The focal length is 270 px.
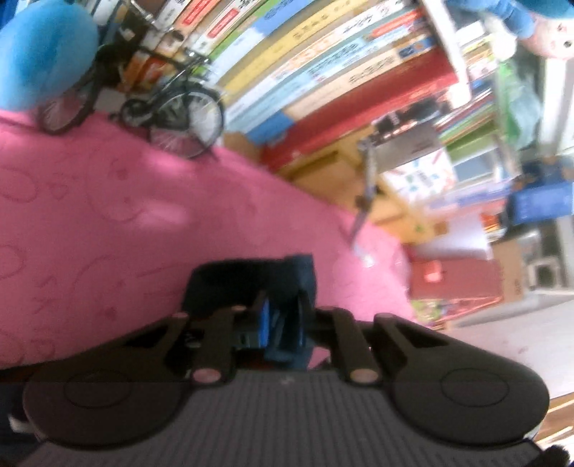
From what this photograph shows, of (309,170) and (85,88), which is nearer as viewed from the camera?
(85,88)

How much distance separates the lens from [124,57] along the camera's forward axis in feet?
0.434

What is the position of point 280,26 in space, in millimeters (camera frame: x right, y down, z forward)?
(-5, -163, 166)

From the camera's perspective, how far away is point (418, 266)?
1.916 ft

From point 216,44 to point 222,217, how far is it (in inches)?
5.83

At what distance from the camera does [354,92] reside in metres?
0.223

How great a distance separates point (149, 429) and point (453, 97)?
368 millimetres

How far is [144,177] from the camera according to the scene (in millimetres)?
177

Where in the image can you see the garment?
[251, 284]

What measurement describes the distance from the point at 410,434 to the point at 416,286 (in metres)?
0.599

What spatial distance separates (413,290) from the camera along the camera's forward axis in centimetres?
56.0

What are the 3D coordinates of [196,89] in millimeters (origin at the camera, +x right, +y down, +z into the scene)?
(-69, -110, 177)

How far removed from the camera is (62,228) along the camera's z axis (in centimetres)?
12.4

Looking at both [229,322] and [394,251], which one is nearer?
[229,322]

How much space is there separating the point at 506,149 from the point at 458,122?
0.127 meters

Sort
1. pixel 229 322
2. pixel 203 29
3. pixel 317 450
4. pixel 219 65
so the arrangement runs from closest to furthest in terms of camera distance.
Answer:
1. pixel 317 450
2. pixel 229 322
3. pixel 203 29
4. pixel 219 65

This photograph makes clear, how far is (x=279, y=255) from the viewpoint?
0.902 feet

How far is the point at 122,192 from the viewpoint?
16.2 cm
